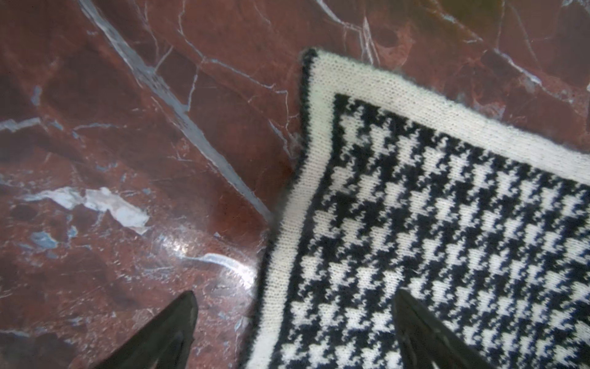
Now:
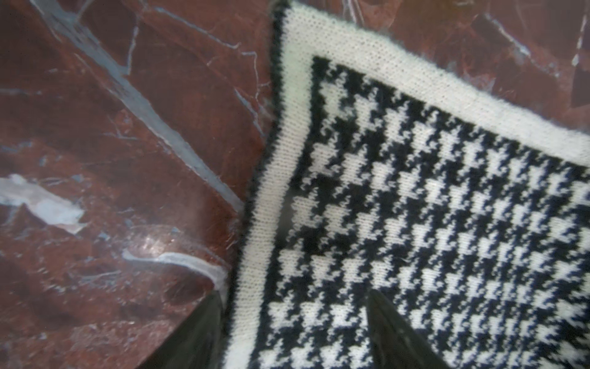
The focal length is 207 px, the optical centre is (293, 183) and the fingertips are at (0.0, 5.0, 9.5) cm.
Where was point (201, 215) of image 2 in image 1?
[238, 223]
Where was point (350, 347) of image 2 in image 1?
[362, 348]
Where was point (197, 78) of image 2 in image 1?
[240, 113]
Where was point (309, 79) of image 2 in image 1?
[331, 113]
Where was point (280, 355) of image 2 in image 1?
[299, 349]
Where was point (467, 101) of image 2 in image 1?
[476, 128]
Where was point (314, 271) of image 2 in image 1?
[331, 276]
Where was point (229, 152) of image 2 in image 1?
[262, 172]
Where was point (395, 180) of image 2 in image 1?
[406, 198]
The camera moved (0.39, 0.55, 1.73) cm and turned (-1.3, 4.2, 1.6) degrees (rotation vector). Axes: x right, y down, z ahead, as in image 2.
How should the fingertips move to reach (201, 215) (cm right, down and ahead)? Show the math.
In image 1: (238, 223)
Lens distortion: small
Corrected for the turn = (238, 223) rotated by (1.3, -4.2, -1.6) degrees = (223, 221)
Parallax in x = 223 - 201 = 22 px
Pixels from centre = 223 - 293 = -70 px
Depth = (focal length * move right - pixels from centre * move ahead) / parallax = (207 * 0.39 - (-70) * 1.73) / 22 = (80.73 - (-121.1)) / 22 = 201.83 / 22 = 9.2 cm
Right of the camera = (x - centre x) * depth / focal length = (201 - 293) * 9.2 / 207 = -4.1 cm
Down from the camera = (y - centre y) * depth / focal length = (215 - 183) * 9.2 / 207 = 1.4 cm
From the fingertips = (right, down, depth) - fingertips = (-4.1, 1.4, 9.2) - (0.0, 5.0, 9.5) = (-4.1, -3.6, -0.3) cm
Would closing now pinch that exact spot? no
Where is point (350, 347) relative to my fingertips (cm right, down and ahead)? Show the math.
In image 1: (362, 348)
Lens distortion: small
Corrected for the turn = (362, 348) rotated by (1.3, -4.2, -1.6) degrees = (349, 335)
Parallax in y = 335 - 347 = -12 px
Pixels from centre = 335 - 183 = 152 px
Depth = (focal length * move down - pixels from centre * move ahead) / parallax = (207 * 0.55 - 152 * 1.73) / (-12) = (113.85 - 262.96) / (-12) = -149.11 / (-12) = 12.4 cm
Right of the camera: about 3.4 cm
Down from the camera: about 9.2 cm
From the fingertips = (right, down, depth) - fingertips = (3.4, 9.2, 12.4) - (0.0, 5.0, 9.5) = (3.4, 4.2, 2.9) cm
Would closing now pinch that exact spot? no
